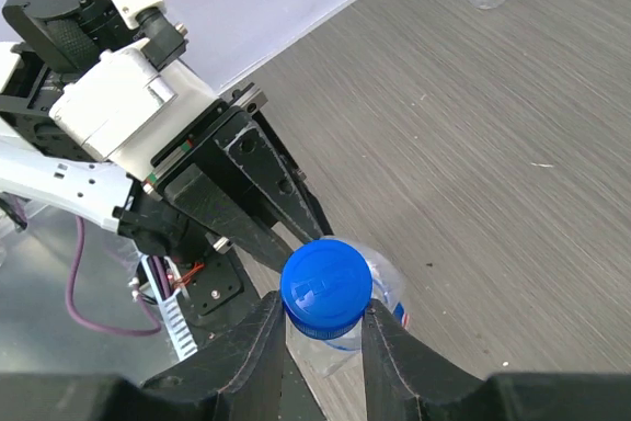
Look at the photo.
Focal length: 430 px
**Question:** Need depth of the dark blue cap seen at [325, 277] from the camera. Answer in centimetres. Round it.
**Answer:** 13

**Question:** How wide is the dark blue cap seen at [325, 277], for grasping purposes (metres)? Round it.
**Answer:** 0.03

